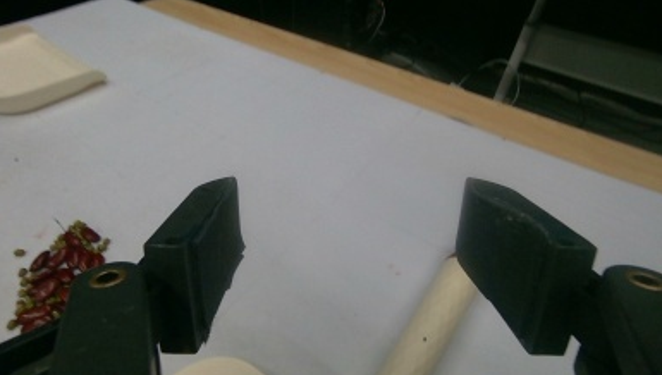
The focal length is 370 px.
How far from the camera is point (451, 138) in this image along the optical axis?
1.098ft

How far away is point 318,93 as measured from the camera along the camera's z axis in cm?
38.0

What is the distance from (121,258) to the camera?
226 mm

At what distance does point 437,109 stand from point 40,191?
14.35 inches

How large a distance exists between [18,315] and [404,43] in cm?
185.4

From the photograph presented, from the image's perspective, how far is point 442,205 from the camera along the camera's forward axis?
10.80 inches

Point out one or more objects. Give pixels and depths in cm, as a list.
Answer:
- beans [49,272]: 21.2 cm

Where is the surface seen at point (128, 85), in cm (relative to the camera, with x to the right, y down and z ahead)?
(-20.9, -10.5, 37.6)

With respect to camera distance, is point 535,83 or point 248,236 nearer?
point 248,236

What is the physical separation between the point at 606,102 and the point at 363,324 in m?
1.791

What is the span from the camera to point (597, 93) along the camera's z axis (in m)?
1.560

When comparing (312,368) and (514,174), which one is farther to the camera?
(514,174)

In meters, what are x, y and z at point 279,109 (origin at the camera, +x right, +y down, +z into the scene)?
(-0.049, -0.075, 0.356)

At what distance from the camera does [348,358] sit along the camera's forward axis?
0.624 feet

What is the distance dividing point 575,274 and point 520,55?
1596 millimetres

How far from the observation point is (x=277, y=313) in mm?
206

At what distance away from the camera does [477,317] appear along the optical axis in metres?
0.211

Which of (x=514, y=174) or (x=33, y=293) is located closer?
(x=33, y=293)
